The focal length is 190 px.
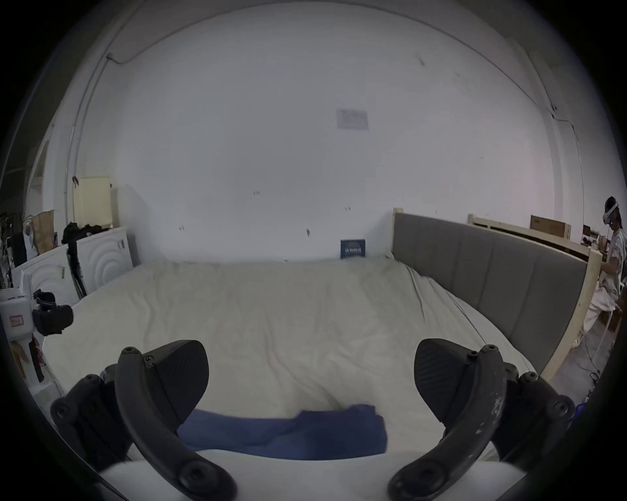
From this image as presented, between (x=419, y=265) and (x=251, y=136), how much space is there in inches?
51.54

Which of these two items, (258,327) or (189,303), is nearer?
(258,327)

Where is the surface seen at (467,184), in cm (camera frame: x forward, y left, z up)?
(120.3, -137.1, 59.3)

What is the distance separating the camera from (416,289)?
2.248 ft

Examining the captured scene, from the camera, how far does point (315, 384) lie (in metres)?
0.345

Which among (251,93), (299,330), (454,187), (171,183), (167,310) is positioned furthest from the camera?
(454,187)

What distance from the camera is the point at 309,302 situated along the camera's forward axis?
2.249ft

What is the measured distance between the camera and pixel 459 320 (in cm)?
45.2

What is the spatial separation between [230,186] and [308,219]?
0.599 meters

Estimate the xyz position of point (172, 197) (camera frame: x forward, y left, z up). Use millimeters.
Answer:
(1136, 1098, 418)

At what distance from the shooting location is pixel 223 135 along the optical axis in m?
1.052

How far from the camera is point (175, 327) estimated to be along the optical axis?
48.4 centimetres

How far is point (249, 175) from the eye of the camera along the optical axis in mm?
1143

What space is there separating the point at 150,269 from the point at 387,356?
150.9cm

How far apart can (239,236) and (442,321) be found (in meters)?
1.252

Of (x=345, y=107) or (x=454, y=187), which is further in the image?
(x=454, y=187)

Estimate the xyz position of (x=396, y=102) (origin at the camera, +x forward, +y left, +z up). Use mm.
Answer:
(1026, -638, 1144)

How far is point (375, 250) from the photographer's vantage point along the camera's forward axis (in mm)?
1307

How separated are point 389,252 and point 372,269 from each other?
12.01 inches

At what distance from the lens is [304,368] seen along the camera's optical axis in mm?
390

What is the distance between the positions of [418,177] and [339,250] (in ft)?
2.729

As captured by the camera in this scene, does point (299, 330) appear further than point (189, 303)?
No

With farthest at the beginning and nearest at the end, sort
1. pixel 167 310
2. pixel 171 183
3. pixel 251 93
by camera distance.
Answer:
pixel 171 183
pixel 251 93
pixel 167 310
